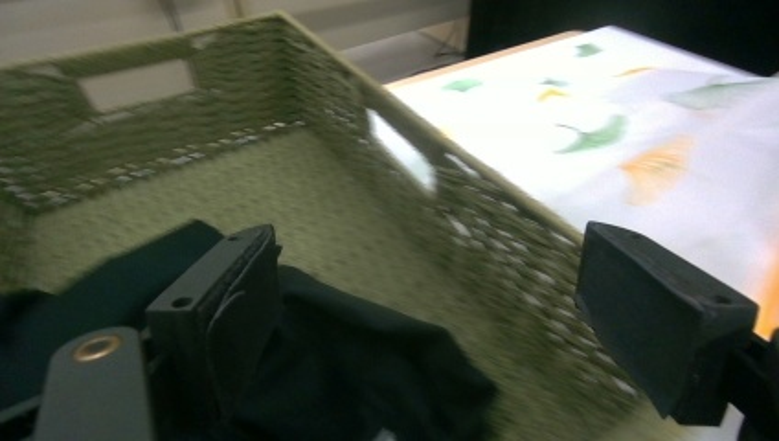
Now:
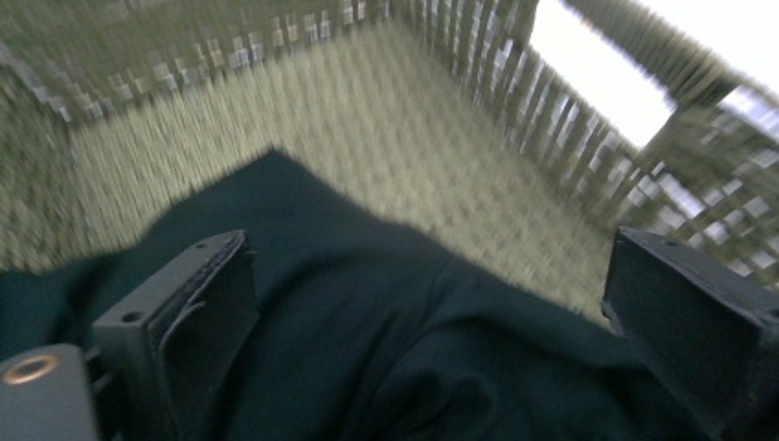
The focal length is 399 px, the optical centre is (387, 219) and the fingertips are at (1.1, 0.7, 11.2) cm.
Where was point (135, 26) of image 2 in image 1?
[99, 140]
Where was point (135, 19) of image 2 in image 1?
[97, 136]
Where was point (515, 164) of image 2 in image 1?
[384, 226]
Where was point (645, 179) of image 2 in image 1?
[441, 219]
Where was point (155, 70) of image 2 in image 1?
[109, 172]
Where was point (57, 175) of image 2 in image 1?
[14, 248]
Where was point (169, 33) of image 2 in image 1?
[124, 147]
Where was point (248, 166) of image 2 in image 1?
[177, 232]
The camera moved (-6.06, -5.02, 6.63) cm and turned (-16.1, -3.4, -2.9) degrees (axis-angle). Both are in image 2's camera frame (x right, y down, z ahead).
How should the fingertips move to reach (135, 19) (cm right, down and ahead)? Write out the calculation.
In image 1: (97, 136)
Lens distortion: small
Without the rotation = (97, 136) rotated by (16.1, 3.4, 2.9) degrees = (110, -1)
Shift in x = 110 - 135 = -25 px
Pixels from centre = 110 - 387 = -277 px
Depth = (focal length × move right - pixels from centre × move ahead) / shift = (399 × (-6.06) - (-277) × 6.63) / (-25) = (-2417.94 - (-1836.51)) / (-25) = -581.43 / (-25) = 23.3 cm
Right of the camera ≈ -15.0 cm
Down from the camera ≈ -11.9 cm
Offset = (right, down, depth) - fingertips = (-15.0, -11.9, 23.3) - (1.1, 0.7, 11.2) = (-16.1, -12.6, 12.1) cm
Is that point where the fingertips would close? no
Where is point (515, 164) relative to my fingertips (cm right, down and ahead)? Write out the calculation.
In image 1: (384, 226)
Lens distortion: small
Without the rotation = (384, 226) rotated by (16.1, 3.4, 2.9) degrees = (411, 112)
Shift in x = 411 - 515 = -104 px
Pixels from centre = 411 - 387 = 24 px
Depth = (focal length × move right - pixels from centre × move ahead) / shift = (399 × (-6.06) - 24 × 6.63) / (-104) = (-2417.94 - 159.12) / (-104) = -2577.06 / (-104) = 24.8 cm
Right of the camera = (x - centre x) × depth / focal length = (515 - 387) × 24.8 / 399 = 8.0 cm
Down from the camera = (y - centre y) × depth / focal length = (164 - 219) × 24.8 / 399 = -3.4 cm
Offset = (right, down, depth) - fingertips = (8.0, -3.4, 24.8) - (1.1, 0.7, 11.2) = (6.9, -4.1, 13.6) cm
Is that point where the fingertips would close? no
